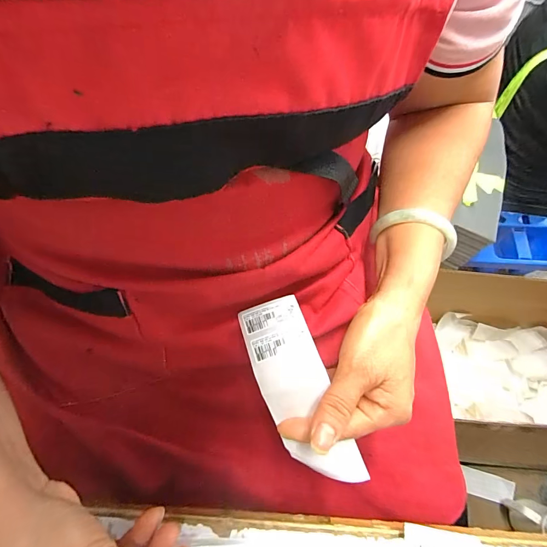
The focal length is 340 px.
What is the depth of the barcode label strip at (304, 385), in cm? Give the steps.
Edge pixels: (261, 303), (334, 480)
Physical size ≈ 14.6 cm
Size in pixels = √((334 - 261)² + (480 - 303)²) = 191 px
Depth = focal length · physical size / size in pixels = 340 · 14.6 / 191 = 26.0 cm
